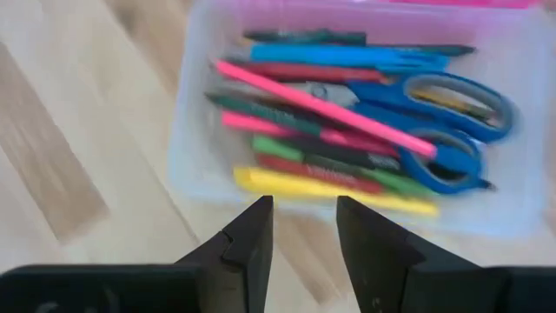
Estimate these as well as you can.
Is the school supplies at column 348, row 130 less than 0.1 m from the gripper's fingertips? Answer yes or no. Yes
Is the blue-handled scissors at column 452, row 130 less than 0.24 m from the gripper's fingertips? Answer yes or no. Yes
